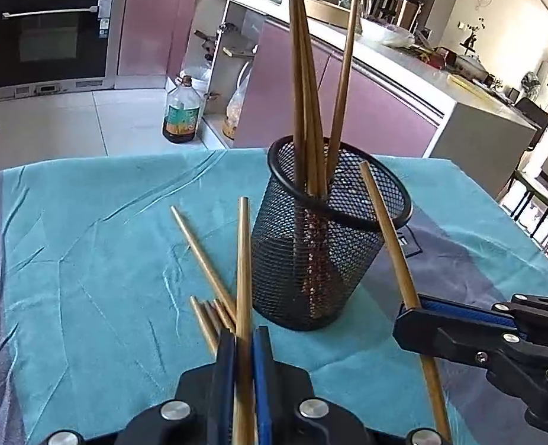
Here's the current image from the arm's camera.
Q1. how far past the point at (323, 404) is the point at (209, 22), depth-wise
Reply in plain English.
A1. Roughly 1.650 m.

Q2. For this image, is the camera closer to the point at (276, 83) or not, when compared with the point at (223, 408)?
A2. No.

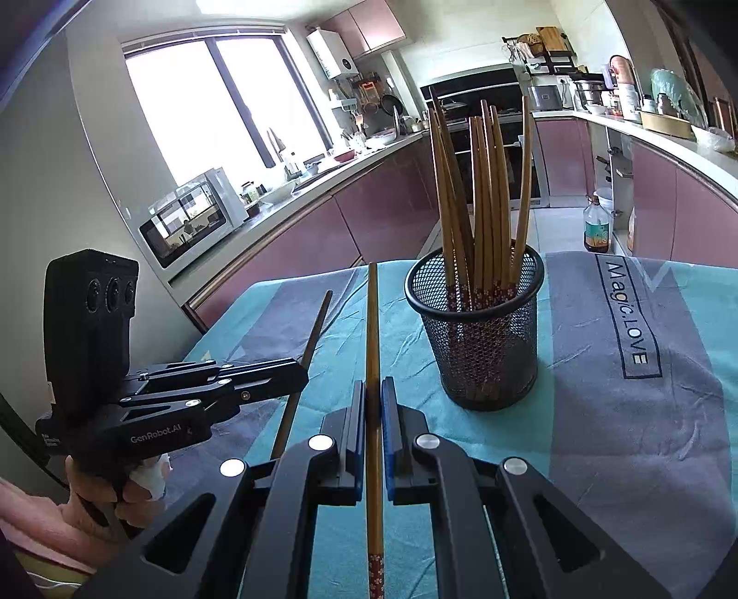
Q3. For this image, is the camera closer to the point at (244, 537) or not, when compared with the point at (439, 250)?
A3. Yes.

